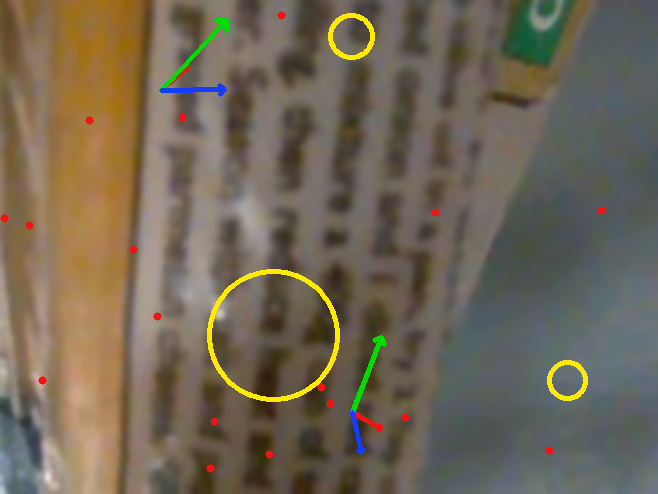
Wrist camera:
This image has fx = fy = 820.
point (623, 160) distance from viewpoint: 13 centimetres
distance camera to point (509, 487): 15 centimetres
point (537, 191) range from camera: 13 centimetres
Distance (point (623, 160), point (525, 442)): 5 centimetres
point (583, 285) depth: 14 centimetres
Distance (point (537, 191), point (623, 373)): 3 centimetres
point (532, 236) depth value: 14 centimetres
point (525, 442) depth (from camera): 15 centimetres
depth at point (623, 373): 14 centimetres
